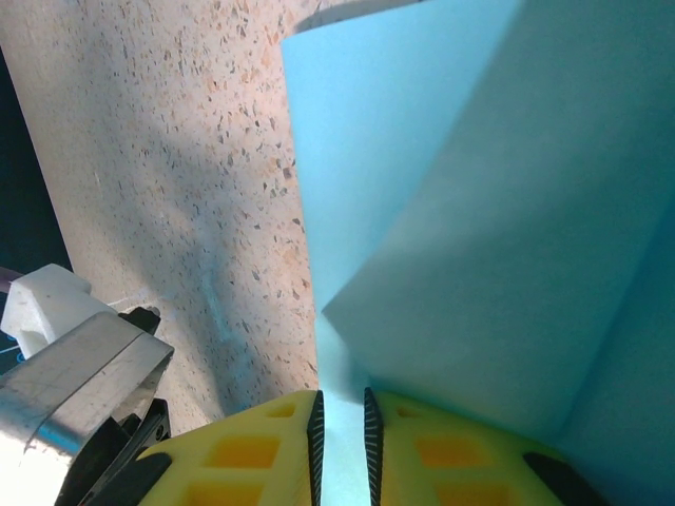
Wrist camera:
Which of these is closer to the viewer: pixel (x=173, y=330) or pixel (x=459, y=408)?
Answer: pixel (x=459, y=408)
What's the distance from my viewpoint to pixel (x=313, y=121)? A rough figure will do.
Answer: 8 cm
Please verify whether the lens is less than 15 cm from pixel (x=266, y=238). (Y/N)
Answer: Y
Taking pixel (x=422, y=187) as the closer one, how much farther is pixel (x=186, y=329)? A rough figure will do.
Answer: 14 cm
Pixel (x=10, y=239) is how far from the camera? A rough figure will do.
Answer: 54 cm
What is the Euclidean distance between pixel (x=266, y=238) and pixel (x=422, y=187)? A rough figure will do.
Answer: 6 cm
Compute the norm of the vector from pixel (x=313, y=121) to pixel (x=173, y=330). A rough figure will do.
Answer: 18 cm
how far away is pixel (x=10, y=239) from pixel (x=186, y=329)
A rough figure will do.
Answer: 50 cm
